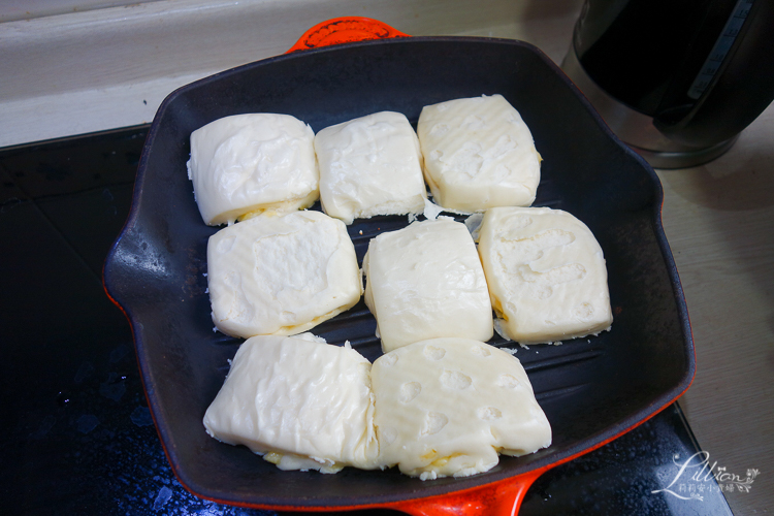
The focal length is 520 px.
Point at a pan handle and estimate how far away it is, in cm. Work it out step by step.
Pixel: (345, 32)
Edges: (285, 53), (408, 34)
Apparent size = sqrt((408 - 285)**2 + (53 - 34)**2) = 124 px
Actual size ~ 7.6 cm
Distance = focal length * actual size / apparent size = 520 * 7.6 / 124 = 31.9 cm
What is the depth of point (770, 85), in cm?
23.6
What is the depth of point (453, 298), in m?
0.246
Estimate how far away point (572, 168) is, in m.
0.295
